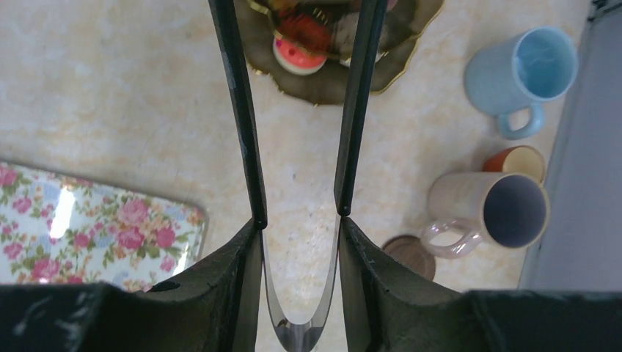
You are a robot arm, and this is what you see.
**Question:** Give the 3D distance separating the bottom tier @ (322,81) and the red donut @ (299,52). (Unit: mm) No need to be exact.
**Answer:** 46 mm

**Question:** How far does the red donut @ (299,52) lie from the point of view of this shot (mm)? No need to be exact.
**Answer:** Roughly 379 mm from the viewpoint.

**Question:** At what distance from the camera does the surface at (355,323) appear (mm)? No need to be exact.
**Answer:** 92 mm.

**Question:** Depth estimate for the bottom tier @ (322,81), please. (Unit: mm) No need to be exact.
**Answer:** The bottom tier @ (322,81) sits about 403 mm away.

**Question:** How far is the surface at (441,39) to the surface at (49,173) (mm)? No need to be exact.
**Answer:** Somewhere around 540 mm.

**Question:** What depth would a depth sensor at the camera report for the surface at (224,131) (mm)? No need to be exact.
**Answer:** 406 mm or so.

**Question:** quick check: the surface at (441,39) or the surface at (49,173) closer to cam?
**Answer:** The surface at (49,173), it seems.

